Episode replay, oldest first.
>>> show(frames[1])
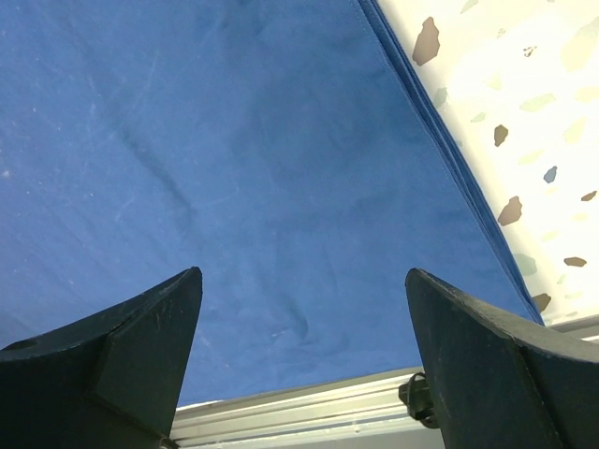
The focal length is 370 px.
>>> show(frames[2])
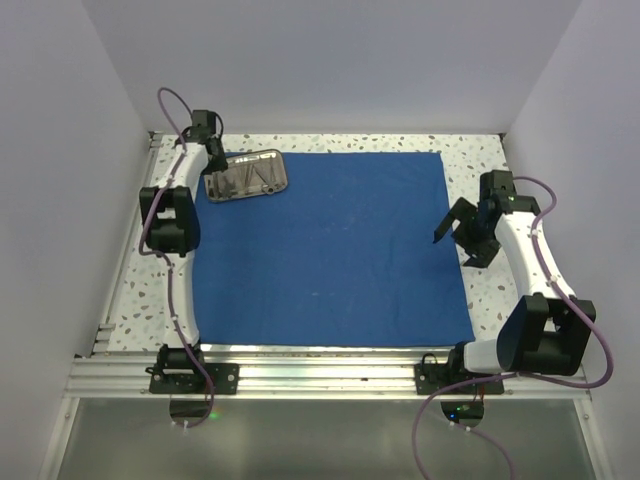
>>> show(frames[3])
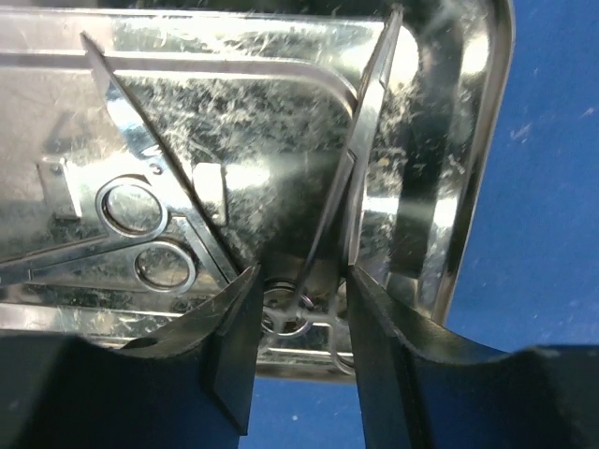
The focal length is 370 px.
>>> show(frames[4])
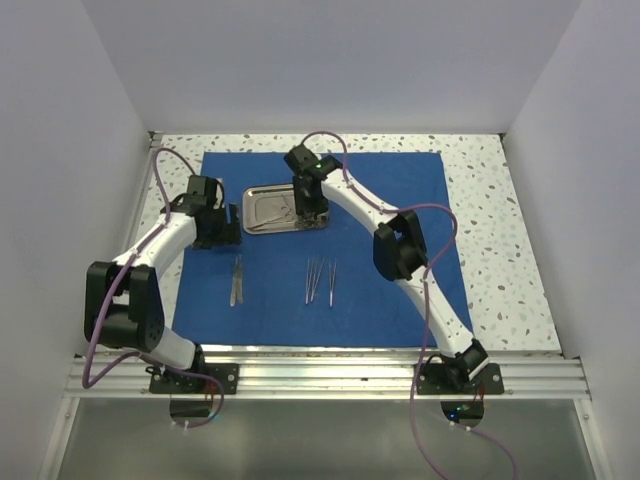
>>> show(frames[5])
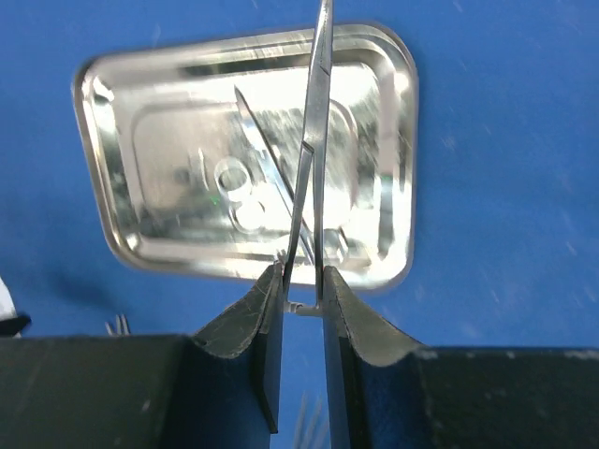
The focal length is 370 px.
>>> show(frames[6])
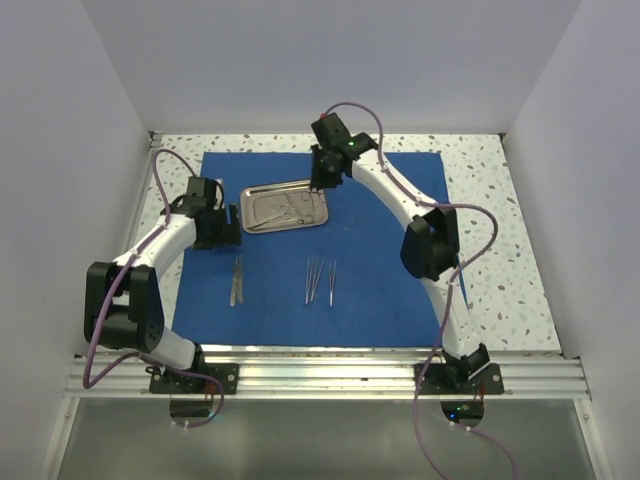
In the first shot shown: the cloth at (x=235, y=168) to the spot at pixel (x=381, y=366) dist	8.7 inches.
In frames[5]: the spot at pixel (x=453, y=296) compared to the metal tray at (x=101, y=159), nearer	The spot at pixel (x=453, y=296).
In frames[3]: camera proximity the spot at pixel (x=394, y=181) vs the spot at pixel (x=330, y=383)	The spot at pixel (x=394, y=181).
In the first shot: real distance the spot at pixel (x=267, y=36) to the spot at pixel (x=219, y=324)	10.3 inches.
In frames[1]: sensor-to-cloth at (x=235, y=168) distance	9.9 inches.
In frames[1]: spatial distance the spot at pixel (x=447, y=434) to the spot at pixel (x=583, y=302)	8.9 inches.
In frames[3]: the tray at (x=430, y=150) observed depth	5.0 inches.
